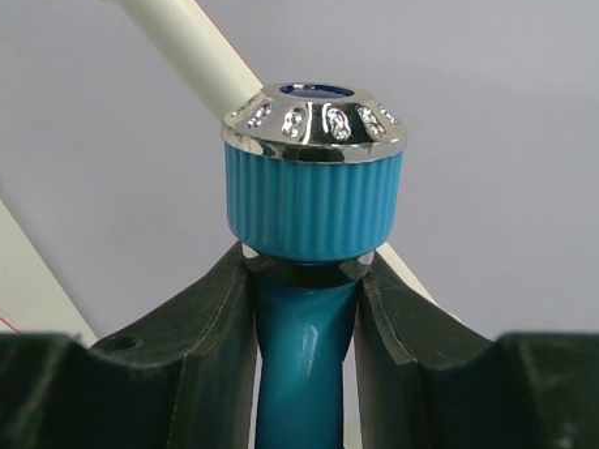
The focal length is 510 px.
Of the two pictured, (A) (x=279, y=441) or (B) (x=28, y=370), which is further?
(A) (x=279, y=441)

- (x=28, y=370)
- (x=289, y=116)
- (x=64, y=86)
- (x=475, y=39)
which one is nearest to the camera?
(x=28, y=370)

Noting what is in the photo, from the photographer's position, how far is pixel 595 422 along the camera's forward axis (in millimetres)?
30

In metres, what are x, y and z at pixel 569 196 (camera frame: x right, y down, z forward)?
(0.260, -0.027, 0.481)

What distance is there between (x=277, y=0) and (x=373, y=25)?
0.345 ft

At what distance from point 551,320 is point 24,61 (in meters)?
0.650

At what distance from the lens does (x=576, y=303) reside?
1.627 ft

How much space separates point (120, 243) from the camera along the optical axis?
0.604 m

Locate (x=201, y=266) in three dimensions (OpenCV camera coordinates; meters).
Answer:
(-0.110, 0.047, 0.585)

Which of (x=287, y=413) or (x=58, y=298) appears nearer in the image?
(x=287, y=413)

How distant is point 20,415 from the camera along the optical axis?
0.037m

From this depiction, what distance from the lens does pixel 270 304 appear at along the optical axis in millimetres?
113

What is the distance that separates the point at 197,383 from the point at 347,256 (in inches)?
1.68

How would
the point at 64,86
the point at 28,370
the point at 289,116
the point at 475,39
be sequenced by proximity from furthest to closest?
the point at 64,86
the point at 475,39
the point at 289,116
the point at 28,370

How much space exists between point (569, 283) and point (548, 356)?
526 millimetres

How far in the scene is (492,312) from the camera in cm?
51.7

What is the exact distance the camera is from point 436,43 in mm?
488

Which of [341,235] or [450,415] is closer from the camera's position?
[450,415]

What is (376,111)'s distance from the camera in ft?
0.328

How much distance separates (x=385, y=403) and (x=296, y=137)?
0.047 metres

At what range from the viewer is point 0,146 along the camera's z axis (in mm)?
622

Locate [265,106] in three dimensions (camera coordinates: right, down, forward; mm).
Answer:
(-7, -23, 98)
